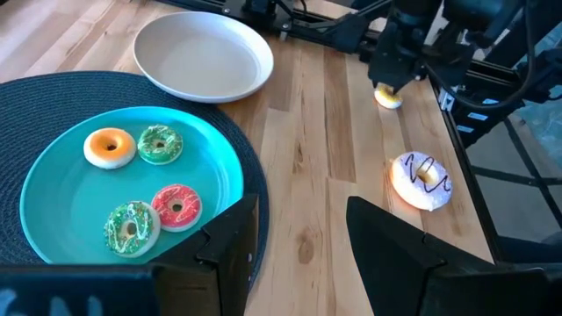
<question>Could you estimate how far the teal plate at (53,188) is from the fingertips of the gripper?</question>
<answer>28.8cm.</answer>
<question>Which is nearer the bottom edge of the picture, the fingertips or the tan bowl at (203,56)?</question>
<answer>The fingertips.</answer>
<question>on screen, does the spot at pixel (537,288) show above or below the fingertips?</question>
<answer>Below.</answer>
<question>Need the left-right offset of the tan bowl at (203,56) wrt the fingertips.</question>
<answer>Left 13.9cm.</answer>
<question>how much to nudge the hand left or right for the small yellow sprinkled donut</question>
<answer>Right 16.8cm.</answer>
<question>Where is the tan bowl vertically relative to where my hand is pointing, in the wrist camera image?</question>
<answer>Up 5.7cm.</answer>
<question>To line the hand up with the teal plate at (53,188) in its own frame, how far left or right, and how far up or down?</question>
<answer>Left 23.6cm, down 6.4cm.</answer>
